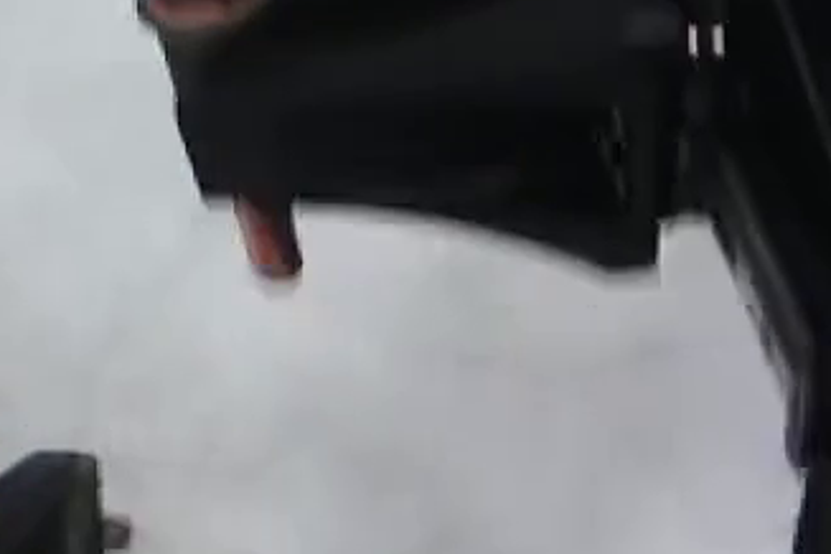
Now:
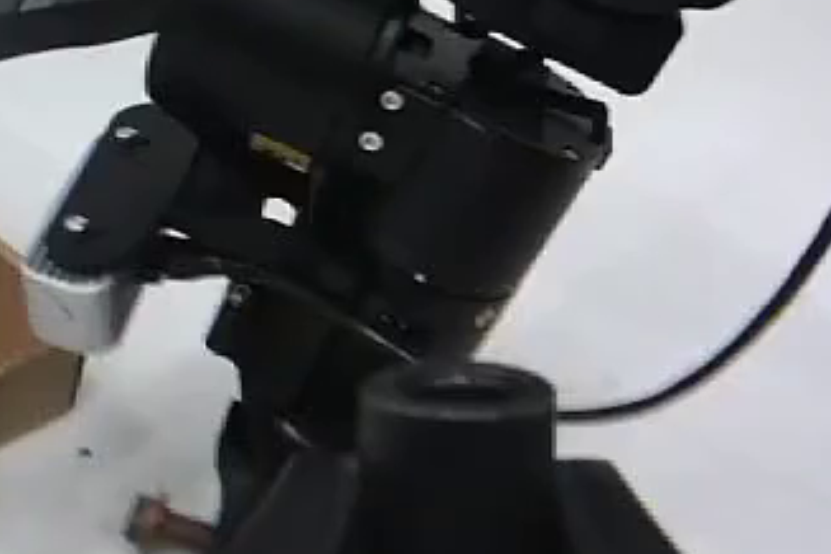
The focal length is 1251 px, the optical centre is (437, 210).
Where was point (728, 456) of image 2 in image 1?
hidden
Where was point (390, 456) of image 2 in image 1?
moved
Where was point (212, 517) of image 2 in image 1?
out of view
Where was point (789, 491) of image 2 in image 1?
hidden
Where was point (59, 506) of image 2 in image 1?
out of view
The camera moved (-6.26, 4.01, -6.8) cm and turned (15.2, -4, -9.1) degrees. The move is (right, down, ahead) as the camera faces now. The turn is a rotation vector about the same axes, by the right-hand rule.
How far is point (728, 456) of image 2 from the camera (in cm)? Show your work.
In image 1: hidden, so can't triangulate
Depth ≈ 50.9 cm
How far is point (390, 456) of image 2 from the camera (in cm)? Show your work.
In image 1: it moved, so can't triangulate
Depth ≈ 10.5 cm
